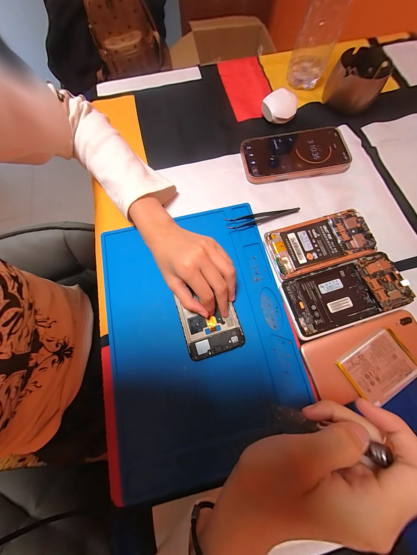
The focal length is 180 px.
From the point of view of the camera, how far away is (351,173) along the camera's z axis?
290 millimetres

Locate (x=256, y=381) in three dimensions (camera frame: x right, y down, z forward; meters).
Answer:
(0.056, 0.123, 0.215)

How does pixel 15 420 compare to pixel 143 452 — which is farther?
pixel 15 420

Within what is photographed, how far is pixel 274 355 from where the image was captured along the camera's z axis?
8.85 inches

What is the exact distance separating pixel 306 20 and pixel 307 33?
14mm

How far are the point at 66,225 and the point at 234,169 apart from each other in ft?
1.249

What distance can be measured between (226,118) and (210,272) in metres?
0.314

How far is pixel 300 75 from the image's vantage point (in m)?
0.349

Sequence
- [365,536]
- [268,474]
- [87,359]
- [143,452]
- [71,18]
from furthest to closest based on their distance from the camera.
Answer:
1. [71,18]
2. [87,359]
3. [143,452]
4. [268,474]
5. [365,536]

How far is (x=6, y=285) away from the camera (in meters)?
0.213

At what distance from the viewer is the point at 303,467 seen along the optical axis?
0.108 metres

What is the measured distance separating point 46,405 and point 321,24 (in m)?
0.715

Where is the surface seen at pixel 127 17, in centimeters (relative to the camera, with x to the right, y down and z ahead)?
(-28.5, -92.1, 64.5)

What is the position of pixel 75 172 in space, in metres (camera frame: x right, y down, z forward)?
(-0.847, -0.668, 1.155)

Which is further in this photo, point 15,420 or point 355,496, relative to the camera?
point 15,420

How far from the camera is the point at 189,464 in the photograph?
0.198 meters

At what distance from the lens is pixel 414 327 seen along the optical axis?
22.7cm

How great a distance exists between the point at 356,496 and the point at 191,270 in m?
0.179

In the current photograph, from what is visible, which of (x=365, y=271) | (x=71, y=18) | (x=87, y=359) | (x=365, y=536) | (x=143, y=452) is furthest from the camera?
(x=71, y=18)

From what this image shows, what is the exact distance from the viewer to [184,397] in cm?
21.2

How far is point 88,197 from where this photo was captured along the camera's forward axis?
1248 millimetres

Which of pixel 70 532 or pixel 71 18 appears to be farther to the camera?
pixel 71 18

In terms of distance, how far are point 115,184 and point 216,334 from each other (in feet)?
0.775
